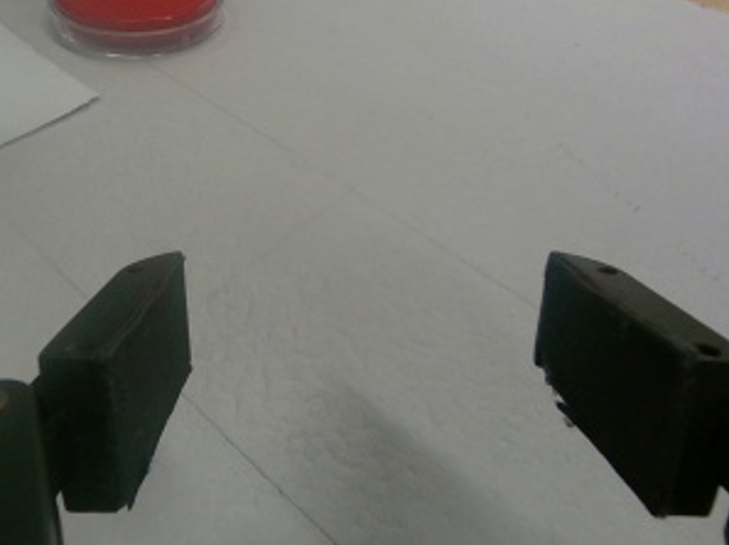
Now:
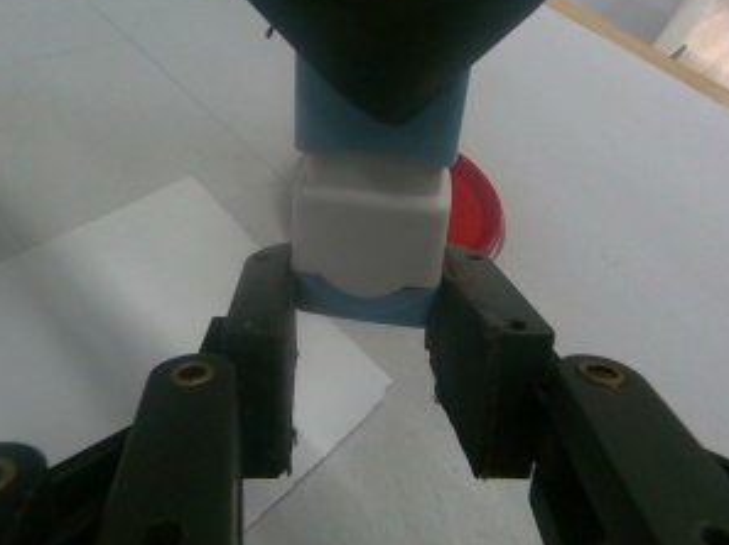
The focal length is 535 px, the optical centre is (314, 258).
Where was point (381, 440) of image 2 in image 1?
[79, 124]
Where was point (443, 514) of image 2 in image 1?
[113, 155]
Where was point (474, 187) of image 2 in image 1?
out of view
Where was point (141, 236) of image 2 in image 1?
out of view
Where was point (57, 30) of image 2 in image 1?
out of view
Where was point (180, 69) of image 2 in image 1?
out of view
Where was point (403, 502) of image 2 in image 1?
[84, 150]
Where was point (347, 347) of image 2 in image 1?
[70, 82]
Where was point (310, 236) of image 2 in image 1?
out of view
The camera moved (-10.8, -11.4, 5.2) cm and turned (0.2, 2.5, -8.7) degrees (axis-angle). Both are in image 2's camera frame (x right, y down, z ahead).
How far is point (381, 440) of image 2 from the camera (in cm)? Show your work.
Same point in image 1: (79, 124)
Lens distortion: small
Without the rotation = (79, 124) rotated by (-0.2, -2.5, 8.7) degrees = (74, 87)
Shift in y = 87 - 440 = -353 px
Pixels from centre = 87 - 258 = -171 px
Depth = (focal length * move down - pixels from centre * move ahead) / shift = (535 * (-11.4) - (-171) * 5.2) / (-353) = (-6099 - (-889.2)) / (-353) = -5209.8 / (-353) = 14.8 cm
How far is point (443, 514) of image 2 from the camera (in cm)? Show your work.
Same point in image 1: (113, 155)
Lens distortion: small
Without the rotation = (113, 155) rotated by (-0.2, -2.5, 8.7) degrees = (104, 124)
Shift in y = 124 - 514 = -390 px
Pixels from centre = 124 - 258 = -134 px
Depth = (focal length * move down - pixels from centre * move ahead) / shift = (535 * (-11.4) - (-134) * 5.2) / (-390) = (-6099 - (-696.8)) / (-390) = -5402.2 / (-390) = 13.9 cm
